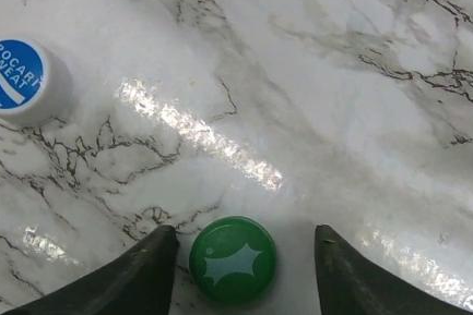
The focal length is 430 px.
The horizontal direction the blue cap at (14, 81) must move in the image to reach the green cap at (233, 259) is right.
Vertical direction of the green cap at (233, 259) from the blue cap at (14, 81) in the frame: down
